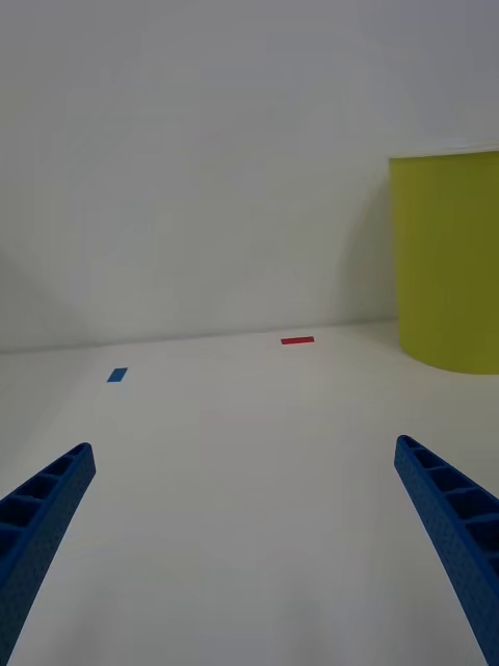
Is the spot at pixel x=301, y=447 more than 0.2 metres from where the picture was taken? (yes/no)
yes
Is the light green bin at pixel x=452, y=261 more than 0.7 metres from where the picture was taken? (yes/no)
no
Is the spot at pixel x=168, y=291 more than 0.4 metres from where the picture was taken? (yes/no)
yes
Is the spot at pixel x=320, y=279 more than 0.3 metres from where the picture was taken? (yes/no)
yes
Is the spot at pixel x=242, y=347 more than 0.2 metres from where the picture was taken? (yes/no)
yes
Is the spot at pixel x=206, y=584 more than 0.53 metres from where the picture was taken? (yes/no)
no
